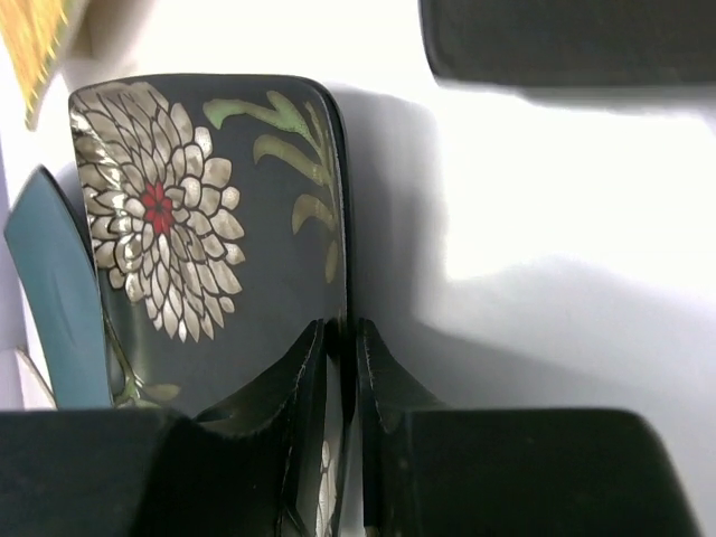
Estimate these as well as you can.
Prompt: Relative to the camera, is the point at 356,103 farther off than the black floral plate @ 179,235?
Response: Nope.

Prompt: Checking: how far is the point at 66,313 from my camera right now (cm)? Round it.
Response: 33 centimeters.

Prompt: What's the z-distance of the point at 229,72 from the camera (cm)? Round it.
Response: 16 centimeters.

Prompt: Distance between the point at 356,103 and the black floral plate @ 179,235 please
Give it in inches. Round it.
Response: 4 inches.

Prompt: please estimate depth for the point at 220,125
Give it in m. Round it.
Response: 0.16 meters.

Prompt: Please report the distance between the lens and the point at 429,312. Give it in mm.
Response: 130 millimeters.

